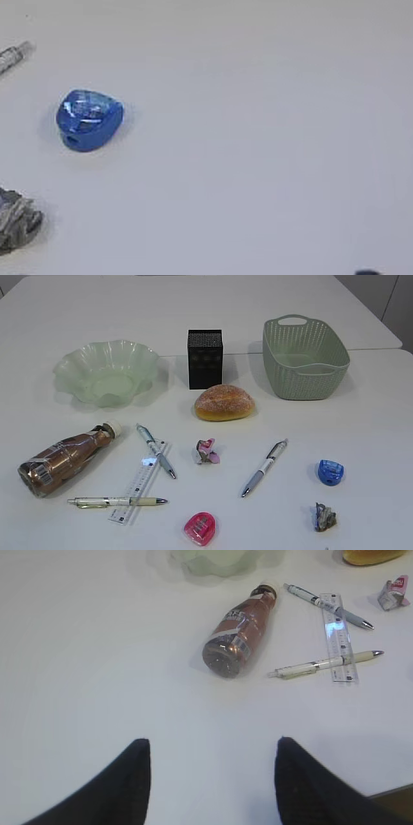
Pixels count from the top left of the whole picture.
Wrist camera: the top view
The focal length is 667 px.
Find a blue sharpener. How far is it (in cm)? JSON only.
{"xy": [90, 117], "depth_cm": 41.4}
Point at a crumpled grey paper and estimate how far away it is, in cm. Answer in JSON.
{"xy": [10, 223], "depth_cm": 37.1}
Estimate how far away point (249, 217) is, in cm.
38.3
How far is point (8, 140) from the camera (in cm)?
43.0
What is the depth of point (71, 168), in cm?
41.3
